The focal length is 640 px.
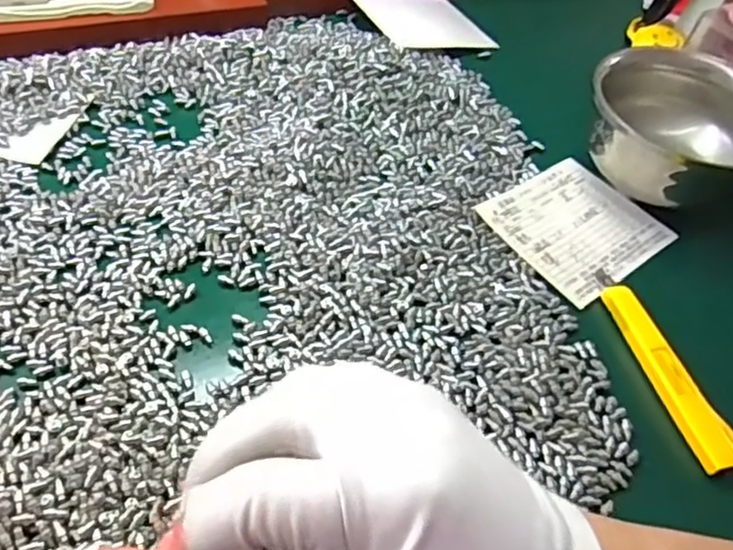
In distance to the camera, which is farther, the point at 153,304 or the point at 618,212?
the point at 618,212

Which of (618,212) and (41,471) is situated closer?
(41,471)

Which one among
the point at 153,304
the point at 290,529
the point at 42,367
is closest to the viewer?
the point at 290,529

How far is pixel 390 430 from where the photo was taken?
18.5cm

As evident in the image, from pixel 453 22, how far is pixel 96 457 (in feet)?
1.566

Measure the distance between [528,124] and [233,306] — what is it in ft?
1.770

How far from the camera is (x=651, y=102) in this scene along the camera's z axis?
0.464m

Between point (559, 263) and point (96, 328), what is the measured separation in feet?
0.912

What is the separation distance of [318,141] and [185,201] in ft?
0.336

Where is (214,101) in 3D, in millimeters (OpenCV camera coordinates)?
(-114, -129, 466)

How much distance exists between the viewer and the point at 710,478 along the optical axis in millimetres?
340

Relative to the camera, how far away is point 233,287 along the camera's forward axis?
36.3 cm

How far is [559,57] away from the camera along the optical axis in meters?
0.760

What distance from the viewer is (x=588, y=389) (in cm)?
35.5

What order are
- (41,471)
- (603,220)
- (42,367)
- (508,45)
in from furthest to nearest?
(508,45), (603,220), (42,367), (41,471)

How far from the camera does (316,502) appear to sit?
164mm

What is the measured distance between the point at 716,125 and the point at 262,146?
1.004 ft

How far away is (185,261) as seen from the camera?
1.204ft

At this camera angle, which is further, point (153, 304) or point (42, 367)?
point (153, 304)

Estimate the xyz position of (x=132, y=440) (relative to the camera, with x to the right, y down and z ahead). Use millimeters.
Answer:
(-109, 77, 286)

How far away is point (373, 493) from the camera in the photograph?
16.6cm

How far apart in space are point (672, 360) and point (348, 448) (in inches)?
10.03

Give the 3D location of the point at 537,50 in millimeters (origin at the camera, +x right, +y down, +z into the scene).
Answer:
(193, -258, 769)
